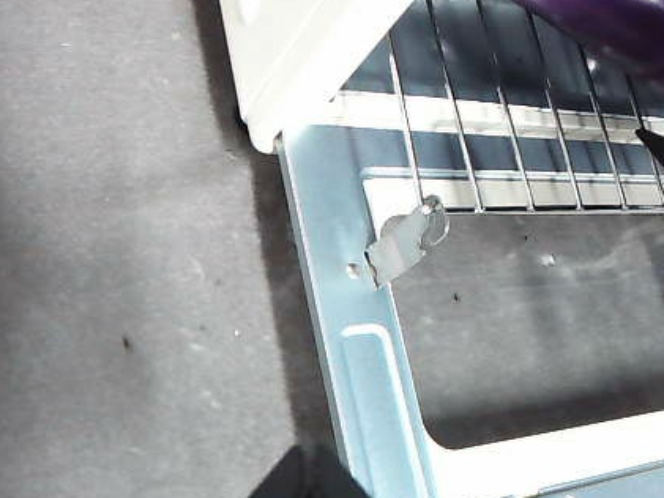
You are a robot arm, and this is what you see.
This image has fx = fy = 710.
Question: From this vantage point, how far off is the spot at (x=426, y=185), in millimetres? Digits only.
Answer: 301

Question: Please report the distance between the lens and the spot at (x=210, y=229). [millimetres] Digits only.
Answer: 281

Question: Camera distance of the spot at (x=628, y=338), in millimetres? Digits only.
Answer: 365

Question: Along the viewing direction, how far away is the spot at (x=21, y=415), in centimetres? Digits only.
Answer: 22.5

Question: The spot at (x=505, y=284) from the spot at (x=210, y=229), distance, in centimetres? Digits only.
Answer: 14.6

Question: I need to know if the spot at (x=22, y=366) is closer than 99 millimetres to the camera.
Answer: No.

